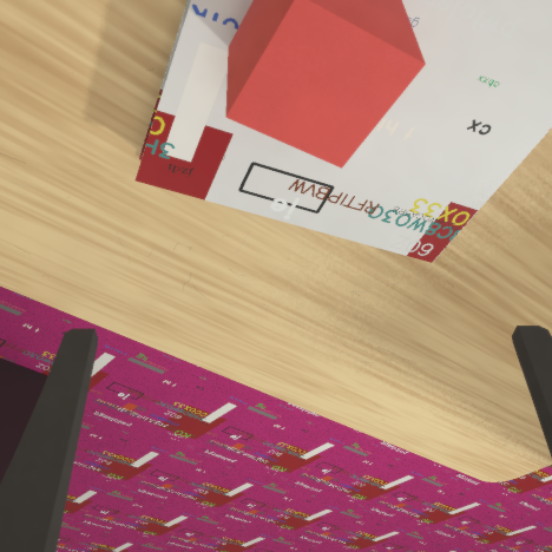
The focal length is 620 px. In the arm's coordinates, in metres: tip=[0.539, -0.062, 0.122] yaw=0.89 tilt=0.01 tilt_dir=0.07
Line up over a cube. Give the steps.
Cube: pixel (321, 65)
Where the gripper would land: (288, 127)
Gap right in the picture ≈ 0.004 m
Gap up in the picture ≈ 0.042 m
Picture right, in the arm's axes = (cos(yaw), sin(yaw)) = (cos(0.89), sin(0.89)) = (0.629, 0.777)
Picture up, in the arm's axes = (-sin(yaw), cos(yaw)) = (-0.777, 0.629)
Move = gap right × picture right + gap up × picture up = 0.004 × (0.629, 0.777) + 0.042 × (-0.777, 0.629) = (-0.030, 0.030) m
Goal = tip + move = (0.539, -0.062) + (-0.030, 0.030) = (0.509, -0.032) m
Length of the move = √((-0.030)² + 0.030²) = 0.042 m
Lined up before moving (within 0.02 m)? 0.042 ≥ 0.02, so no
